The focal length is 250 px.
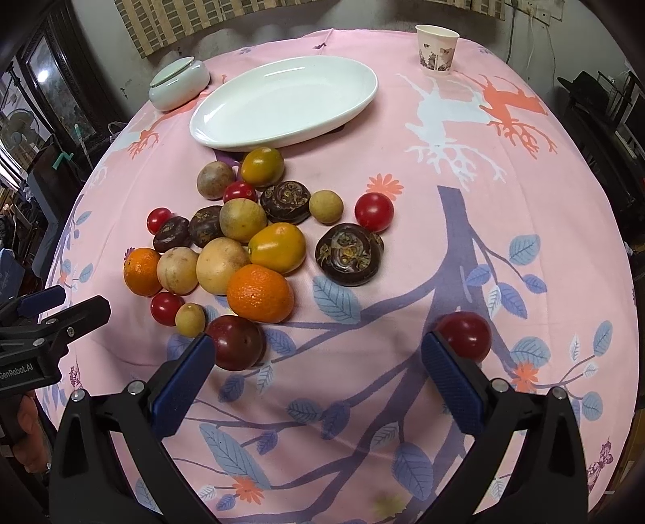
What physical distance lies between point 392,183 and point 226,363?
197mm

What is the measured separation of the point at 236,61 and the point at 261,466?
2.211 feet

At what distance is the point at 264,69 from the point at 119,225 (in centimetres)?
33.6

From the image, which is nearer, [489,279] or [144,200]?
[489,279]

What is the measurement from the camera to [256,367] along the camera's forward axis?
0.165 m

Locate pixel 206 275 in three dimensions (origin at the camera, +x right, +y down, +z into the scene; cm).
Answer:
(-8.5, 0.9, 17.3)

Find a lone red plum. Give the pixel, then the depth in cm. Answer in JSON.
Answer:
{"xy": [465, 335], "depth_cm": 12.3}

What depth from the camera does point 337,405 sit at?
146 millimetres

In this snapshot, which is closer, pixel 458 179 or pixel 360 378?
pixel 360 378

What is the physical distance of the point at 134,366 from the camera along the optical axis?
0.569 feet

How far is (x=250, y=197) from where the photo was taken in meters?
0.204

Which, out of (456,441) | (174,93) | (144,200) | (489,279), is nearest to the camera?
(456,441)

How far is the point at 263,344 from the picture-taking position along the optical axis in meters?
0.172

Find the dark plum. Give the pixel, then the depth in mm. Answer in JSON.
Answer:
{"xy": [240, 342], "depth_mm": 145}

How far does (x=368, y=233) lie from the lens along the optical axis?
0.171m

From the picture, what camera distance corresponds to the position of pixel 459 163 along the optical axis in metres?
0.207

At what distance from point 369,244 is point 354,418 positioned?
0.390ft

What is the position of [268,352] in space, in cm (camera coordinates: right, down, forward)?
(-3.7, 6.4, 16.9)

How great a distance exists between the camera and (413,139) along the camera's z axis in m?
0.229
